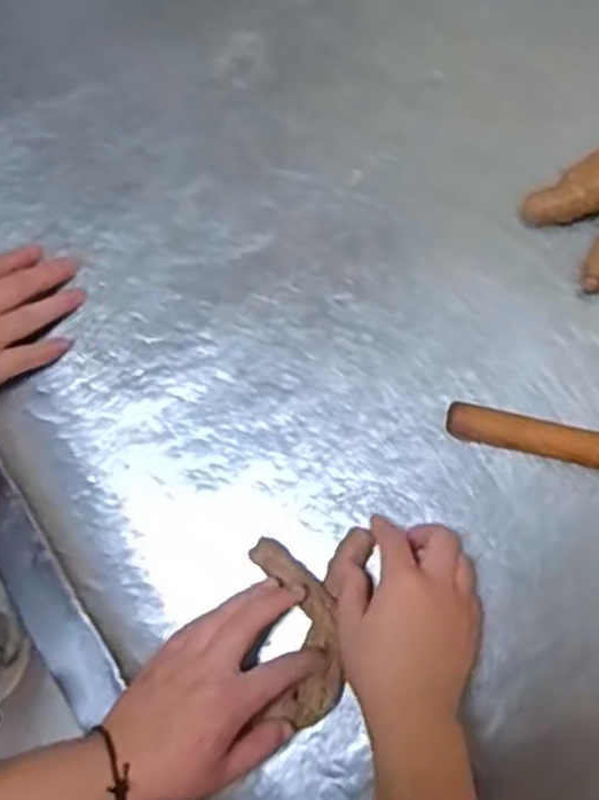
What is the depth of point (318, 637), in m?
0.573
